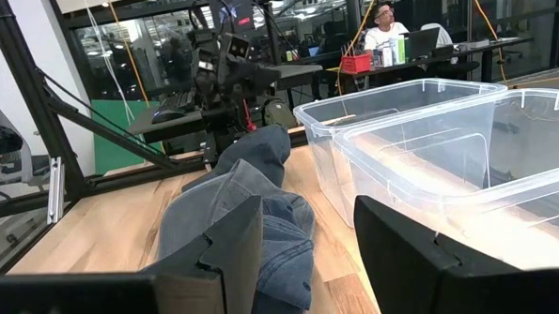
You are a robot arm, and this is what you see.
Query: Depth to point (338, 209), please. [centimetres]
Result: approximately 44.8 centimetres
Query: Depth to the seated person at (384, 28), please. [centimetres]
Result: approximately 278.3 centimetres
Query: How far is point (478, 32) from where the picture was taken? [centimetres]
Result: approximately 367.4 centimetres
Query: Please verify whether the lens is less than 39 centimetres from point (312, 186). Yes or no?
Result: no
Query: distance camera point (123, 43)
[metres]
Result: approximately 3.465 metres
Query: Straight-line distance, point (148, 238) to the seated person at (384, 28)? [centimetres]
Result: approximately 289.3 centimetres
